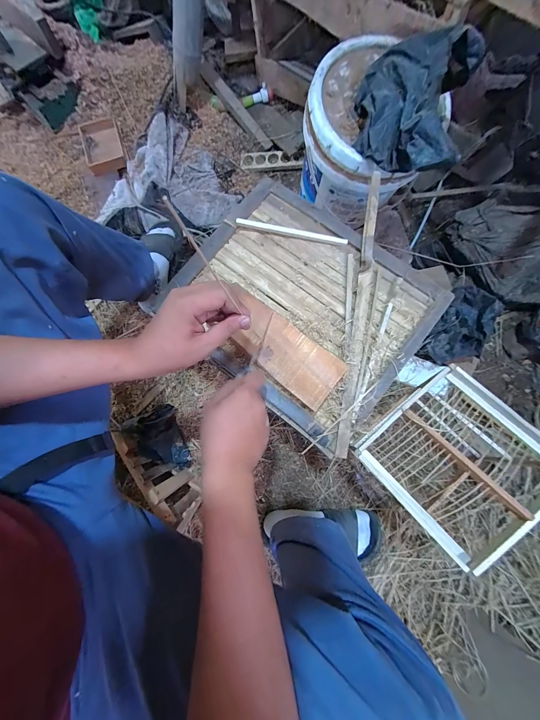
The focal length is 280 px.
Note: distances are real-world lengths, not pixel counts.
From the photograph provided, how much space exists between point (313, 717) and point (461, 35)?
89.4 centimetres

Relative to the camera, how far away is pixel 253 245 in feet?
1.663

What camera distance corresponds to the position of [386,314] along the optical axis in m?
0.469

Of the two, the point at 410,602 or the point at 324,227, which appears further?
the point at 410,602

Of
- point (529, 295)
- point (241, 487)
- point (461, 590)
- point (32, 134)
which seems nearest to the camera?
point (241, 487)

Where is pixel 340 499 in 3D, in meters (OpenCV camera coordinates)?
(0.187, 0.374, 0.738)

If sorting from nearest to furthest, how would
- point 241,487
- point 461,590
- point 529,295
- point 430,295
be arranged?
point 241,487, point 430,295, point 461,590, point 529,295

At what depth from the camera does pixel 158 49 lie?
1.007 meters

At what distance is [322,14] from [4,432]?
1.127m

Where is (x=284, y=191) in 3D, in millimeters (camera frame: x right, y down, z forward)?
(27, -317, 518)

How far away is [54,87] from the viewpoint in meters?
0.834

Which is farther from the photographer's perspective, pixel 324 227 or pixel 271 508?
pixel 271 508

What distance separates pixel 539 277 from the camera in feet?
2.530

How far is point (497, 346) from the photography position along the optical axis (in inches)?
33.05

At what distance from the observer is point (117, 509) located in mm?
380

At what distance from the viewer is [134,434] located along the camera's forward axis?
0.720 m

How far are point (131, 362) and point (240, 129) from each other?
1076 millimetres

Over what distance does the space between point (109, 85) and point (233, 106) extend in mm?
397

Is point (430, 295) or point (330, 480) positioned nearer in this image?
point (430, 295)

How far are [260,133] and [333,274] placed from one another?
79.8cm

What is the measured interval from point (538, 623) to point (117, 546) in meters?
0.830

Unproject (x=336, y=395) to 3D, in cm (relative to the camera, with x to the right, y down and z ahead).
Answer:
(10.6, 5.7, 43.8)

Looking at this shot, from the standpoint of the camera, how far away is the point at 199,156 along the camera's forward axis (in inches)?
36.00
